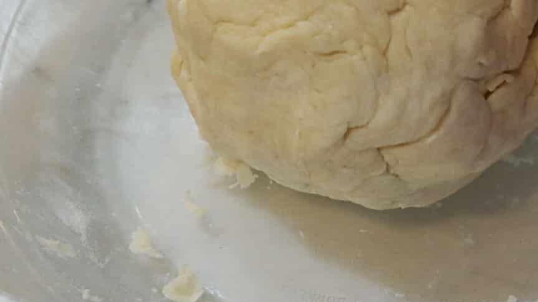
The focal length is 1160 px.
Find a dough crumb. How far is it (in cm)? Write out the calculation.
Position in the image: (235, 171)
Edges: (214, 162), (254, 182)
Span in the image = sqrt((254 - 214)^2 + (182 - 162)^2) = 45 px
Physical span: about 1.3 cm
Distance = focal length * physical span / span in the image = 1160 * 1.3 / 45 = 33.5 cm
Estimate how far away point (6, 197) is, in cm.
33.1
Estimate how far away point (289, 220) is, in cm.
33.2
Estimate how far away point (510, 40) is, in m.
0.287
